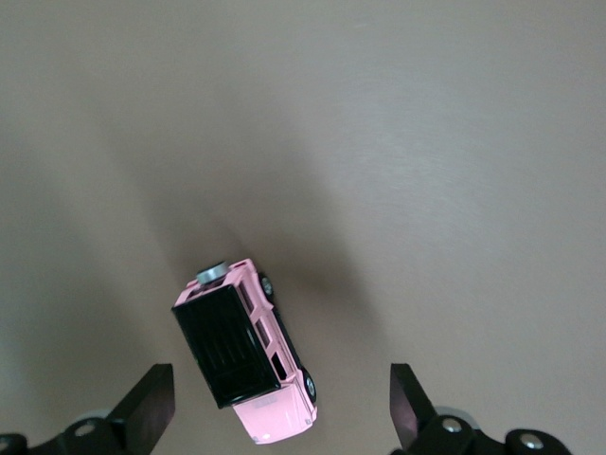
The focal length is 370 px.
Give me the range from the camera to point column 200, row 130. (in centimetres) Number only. 24.8
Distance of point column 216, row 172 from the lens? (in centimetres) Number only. 25.1
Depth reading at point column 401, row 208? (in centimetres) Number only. 24.2
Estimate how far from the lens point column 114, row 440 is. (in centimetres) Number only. 9.9
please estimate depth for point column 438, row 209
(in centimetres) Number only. 23.9
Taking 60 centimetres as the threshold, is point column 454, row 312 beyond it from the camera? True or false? false
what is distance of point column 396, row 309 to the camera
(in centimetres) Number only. 25.2
